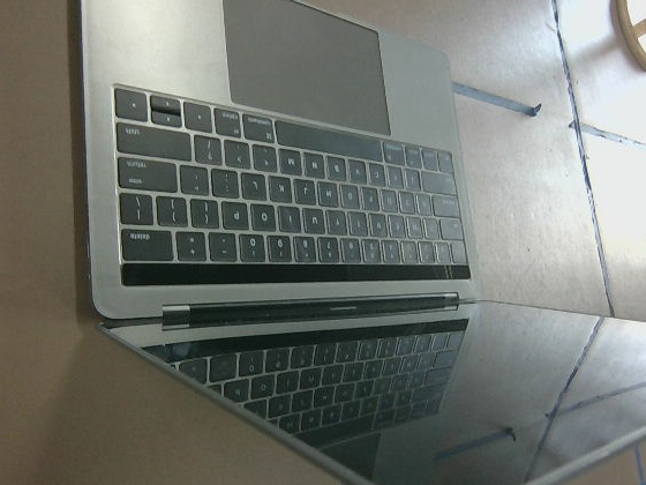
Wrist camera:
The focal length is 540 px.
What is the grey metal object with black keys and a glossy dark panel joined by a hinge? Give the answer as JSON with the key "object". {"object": "laptop"}
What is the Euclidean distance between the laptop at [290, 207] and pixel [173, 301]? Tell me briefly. Around 9.8 centimeters.
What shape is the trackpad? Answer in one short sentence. The trackpad is a rectangle with slightly rounded corners.
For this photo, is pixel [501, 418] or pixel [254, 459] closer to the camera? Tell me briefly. That would be pixel [501, 418].
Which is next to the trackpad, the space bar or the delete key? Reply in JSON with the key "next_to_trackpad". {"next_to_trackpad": "space bar"}
